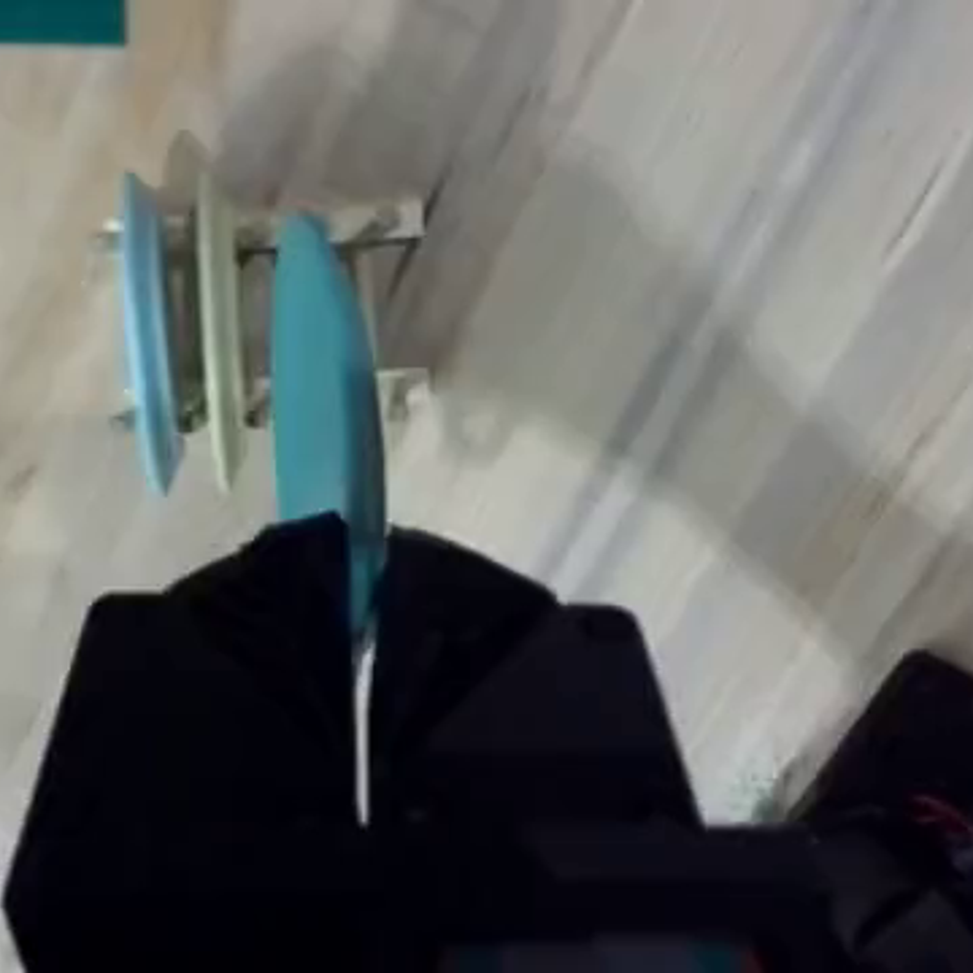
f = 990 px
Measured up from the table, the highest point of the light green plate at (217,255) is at 11.8 centimetres.
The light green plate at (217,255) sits 29.8 centimetres from the camera.
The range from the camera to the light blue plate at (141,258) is 30.1 centimetres.
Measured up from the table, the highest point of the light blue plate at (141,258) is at 12.1 centimetres.
